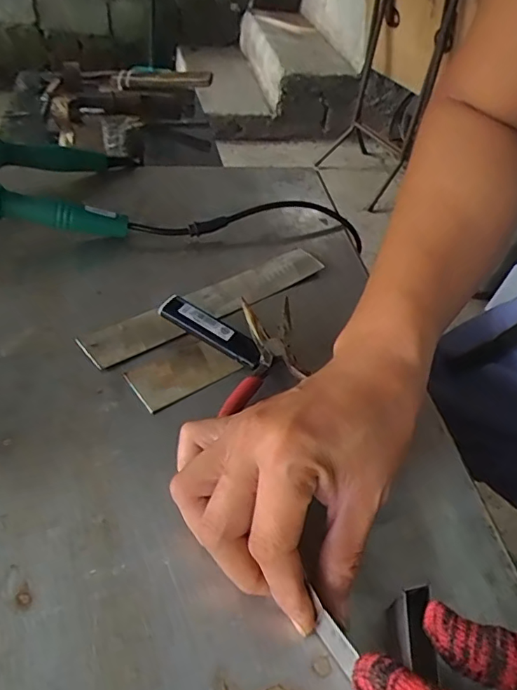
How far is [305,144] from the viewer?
2783mm

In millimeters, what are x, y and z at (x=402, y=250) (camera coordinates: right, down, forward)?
(91, -60, 327)

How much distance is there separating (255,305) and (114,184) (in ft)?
0.779

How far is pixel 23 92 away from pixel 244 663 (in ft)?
4.006

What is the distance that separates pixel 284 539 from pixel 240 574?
3.2 centimetres

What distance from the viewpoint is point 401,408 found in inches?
10.11

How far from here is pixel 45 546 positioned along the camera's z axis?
0.878 ft

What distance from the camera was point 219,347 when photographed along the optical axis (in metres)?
0.366

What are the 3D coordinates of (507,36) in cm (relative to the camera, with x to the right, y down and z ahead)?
(14.6, -18.1, 30.2)

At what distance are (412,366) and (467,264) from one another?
9.7cm

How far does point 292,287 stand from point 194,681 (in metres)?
0.297

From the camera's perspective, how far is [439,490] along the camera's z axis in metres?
0.314

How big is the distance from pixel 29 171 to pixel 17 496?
1.137ft

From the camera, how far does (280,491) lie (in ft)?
0.744

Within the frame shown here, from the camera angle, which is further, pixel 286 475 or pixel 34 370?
pixel 34 370

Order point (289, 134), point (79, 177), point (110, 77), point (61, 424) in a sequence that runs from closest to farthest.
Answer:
point (61, 424) → point (79, 177) → point (110, 77) → point (289, 134)

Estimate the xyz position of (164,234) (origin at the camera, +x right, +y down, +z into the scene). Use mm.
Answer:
(-86, -100, 469)

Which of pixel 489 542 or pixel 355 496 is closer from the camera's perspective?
pixel 355 496

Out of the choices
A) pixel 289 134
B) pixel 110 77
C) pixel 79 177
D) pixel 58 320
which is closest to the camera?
pixel 58 320

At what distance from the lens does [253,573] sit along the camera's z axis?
0.793ft

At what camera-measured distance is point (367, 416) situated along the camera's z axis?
24.5cm

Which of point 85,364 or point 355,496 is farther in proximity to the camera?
point 85,364

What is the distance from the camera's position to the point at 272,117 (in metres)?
2.654
